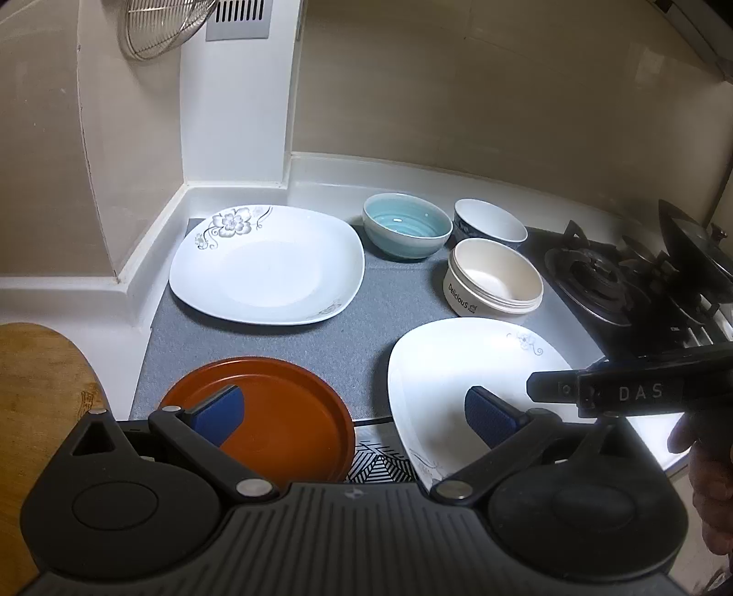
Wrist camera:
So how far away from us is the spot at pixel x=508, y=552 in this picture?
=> 4.2 cm.
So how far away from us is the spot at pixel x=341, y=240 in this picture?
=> 41.3 cm.
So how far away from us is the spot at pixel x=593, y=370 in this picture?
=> 14.2 cm.
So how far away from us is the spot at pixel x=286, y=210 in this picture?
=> 43.7 cm.
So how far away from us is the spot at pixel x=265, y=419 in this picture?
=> 25.6 cm.
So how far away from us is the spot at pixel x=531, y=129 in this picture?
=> 55.8 cm.
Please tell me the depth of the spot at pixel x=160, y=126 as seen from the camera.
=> 30.3 cm.
